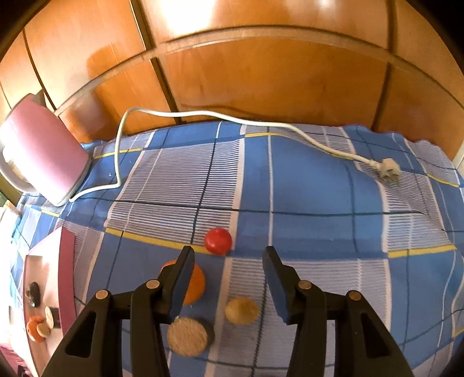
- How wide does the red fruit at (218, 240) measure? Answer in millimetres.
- 25 millimetres
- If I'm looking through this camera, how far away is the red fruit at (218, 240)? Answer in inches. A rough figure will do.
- 6 inches
